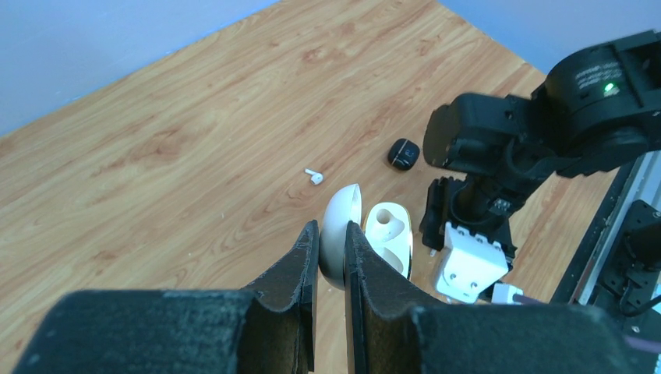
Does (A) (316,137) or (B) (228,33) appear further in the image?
(B) (228,33)

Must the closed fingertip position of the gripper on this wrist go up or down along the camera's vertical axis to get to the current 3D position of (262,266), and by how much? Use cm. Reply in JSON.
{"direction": "down", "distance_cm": 8.2}

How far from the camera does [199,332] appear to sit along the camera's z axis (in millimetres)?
31

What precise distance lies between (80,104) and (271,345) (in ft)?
1.989

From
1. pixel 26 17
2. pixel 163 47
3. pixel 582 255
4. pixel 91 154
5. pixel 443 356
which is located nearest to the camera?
pixel 443 356

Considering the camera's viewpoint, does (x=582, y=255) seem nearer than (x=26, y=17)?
No

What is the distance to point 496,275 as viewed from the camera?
298mm

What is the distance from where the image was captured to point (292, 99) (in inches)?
22.39

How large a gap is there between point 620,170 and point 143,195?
0.809 m

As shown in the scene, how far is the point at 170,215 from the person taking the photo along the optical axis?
0.446 meters

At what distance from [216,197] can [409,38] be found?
0.506m

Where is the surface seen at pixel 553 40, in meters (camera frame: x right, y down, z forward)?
(0.450, -0.312, 0.693)

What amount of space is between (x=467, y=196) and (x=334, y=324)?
0.222 metres

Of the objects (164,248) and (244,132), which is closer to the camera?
(164,248)

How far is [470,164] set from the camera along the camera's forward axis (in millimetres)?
287

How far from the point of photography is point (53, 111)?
0.487 m

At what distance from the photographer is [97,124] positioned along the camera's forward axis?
0.490 m

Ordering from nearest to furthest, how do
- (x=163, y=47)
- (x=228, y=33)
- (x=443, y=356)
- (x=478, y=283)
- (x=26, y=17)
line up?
(x=443, y=356) < (x=478, y=283) < (x=26, y=17) < (x=163, y=47) < (x=228, y=33)

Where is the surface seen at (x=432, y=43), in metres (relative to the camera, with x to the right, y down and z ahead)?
(0.199, -0.305, 0.697)

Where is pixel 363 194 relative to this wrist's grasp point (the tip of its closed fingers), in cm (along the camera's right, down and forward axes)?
(4.2, -1.1, 35.7)

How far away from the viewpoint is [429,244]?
1.183ft

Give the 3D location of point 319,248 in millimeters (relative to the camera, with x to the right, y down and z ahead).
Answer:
(-7, 24, 141)

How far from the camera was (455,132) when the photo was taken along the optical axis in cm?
26.6

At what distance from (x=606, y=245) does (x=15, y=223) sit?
0.834m

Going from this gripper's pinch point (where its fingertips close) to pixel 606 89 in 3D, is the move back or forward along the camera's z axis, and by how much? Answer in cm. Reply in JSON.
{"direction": "forward", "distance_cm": 7.8}

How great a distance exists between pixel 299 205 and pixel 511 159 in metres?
0.289

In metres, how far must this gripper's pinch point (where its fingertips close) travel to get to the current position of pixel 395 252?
0.030
